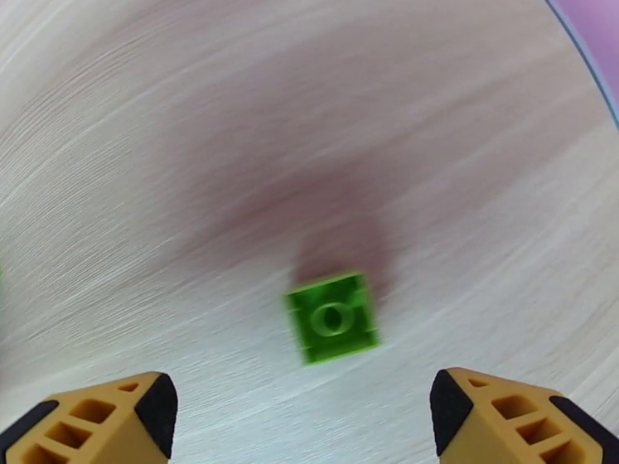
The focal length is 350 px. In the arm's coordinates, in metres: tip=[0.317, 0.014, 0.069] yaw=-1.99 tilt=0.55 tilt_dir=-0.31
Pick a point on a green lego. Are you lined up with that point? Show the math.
Green lego: at (330, 311)
Spot straight below the gripper: (310, 353)
Gap right in the picture ≈ 0.007 m
Gap up in the picture ≈ 0.018 m
Picture right, in the arm's axes = (cos(yaw), sin(yaw)) = (cos(-1.99), sin(-1.99)) = (-0.407, -0.913)
Picture up, in the arm's axes = (-sin(yaw), cos(yaw)) = (0.913, -0.407)
Move = gap right × picture right + gap up × picture up = 0.007 × (-0.407, -0.913) + 0.018 × (0.913, -0.407) = (0.014, -0.014) m
New position = tip + move = (0.317, 0.014) + (0.014, -0.014) = (0.331, 0.000) m
Length of the move = √(0.014² + (-0.014)²) = 0.01980 m
Lined up (within 0.02 m)? 0.01980 < 0.02, so yes
